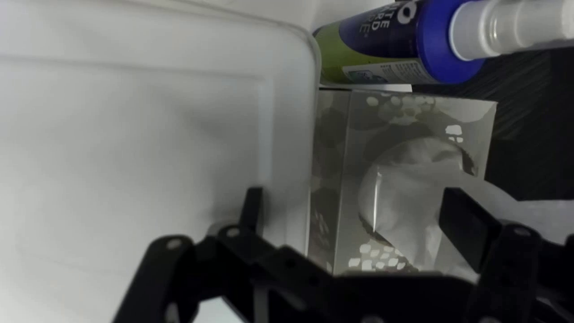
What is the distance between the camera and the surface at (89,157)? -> Maybe 13.7cm.
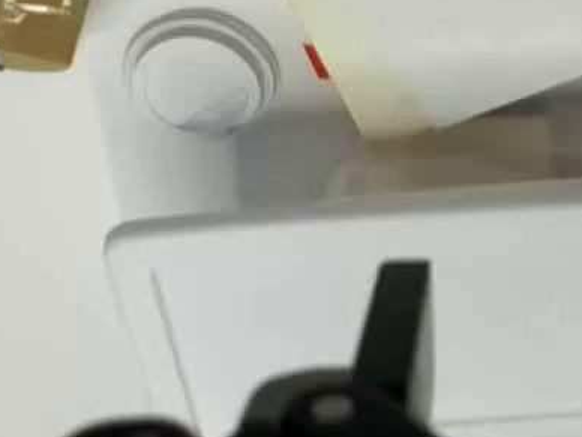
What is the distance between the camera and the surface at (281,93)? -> Maybe 70.1cm.
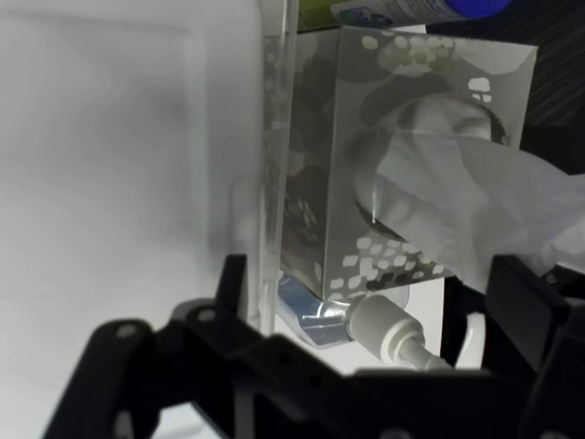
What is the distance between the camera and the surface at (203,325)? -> Maybe 11.0cm.
